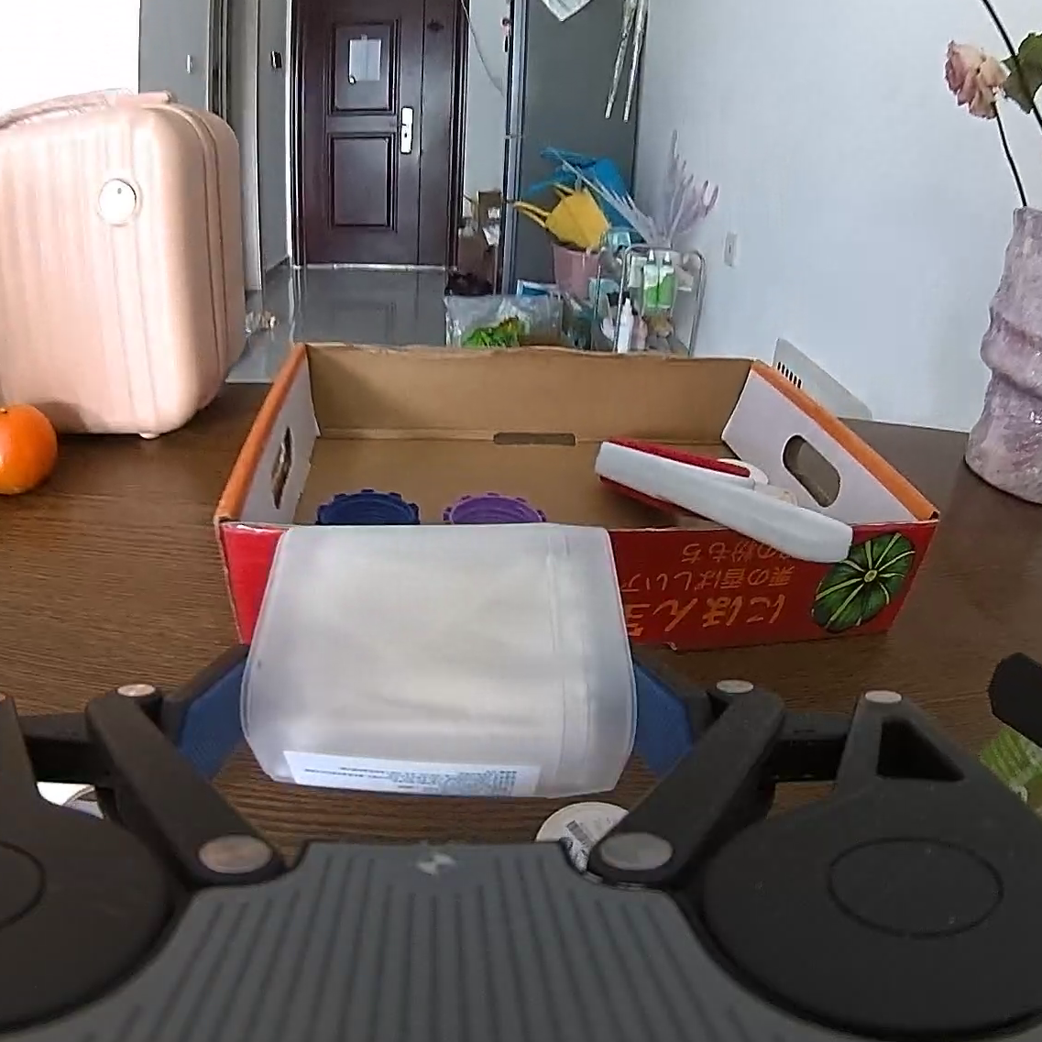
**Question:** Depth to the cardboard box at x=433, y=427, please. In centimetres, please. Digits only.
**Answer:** 47.1

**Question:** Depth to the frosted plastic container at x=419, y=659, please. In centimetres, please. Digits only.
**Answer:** 13.2

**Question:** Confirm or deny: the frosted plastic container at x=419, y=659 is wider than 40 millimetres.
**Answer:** yes

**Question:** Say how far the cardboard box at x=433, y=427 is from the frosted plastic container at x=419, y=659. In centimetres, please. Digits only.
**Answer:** 34.7

